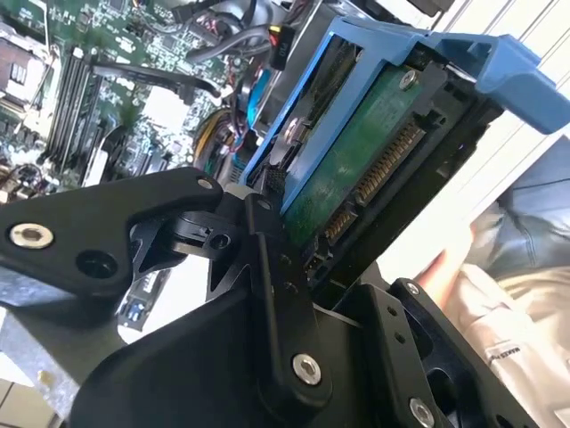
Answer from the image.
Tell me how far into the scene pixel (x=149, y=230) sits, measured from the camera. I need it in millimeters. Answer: Around 92 millimeters.
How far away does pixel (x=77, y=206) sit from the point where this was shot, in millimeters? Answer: Around 74 millimeters.
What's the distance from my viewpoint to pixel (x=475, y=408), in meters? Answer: Around 0.083 meters.
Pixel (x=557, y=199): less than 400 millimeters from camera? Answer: No.
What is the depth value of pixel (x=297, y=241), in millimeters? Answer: Around 114 millimeters.
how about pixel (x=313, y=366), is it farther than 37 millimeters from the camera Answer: Yes.
